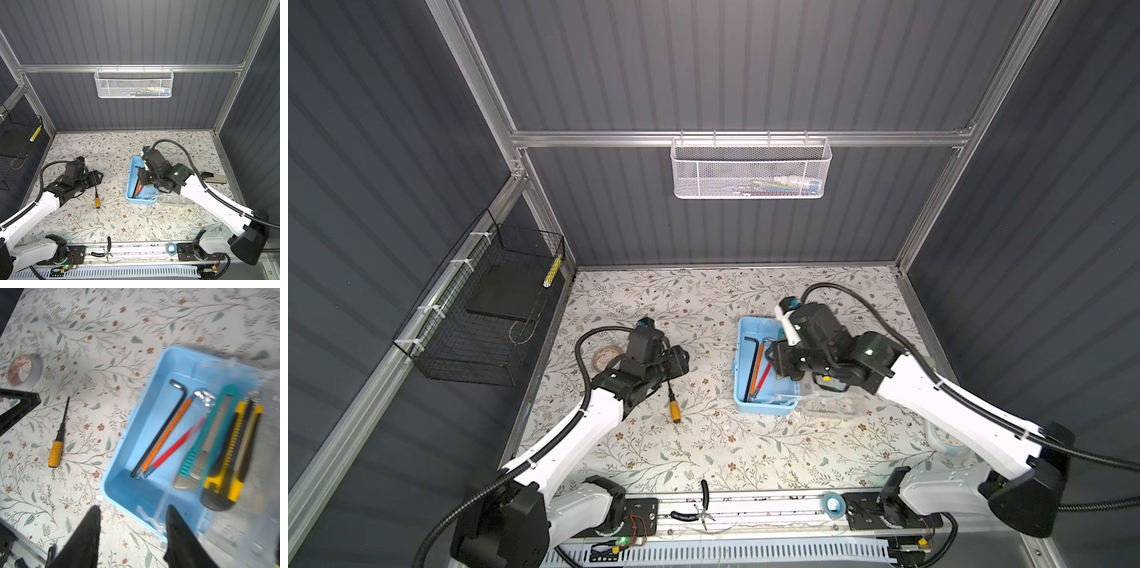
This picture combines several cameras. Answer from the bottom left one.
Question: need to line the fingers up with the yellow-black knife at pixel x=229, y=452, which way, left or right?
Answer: right

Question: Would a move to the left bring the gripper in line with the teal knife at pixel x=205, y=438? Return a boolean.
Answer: false

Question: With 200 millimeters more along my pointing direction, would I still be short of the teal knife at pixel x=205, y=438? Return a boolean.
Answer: false

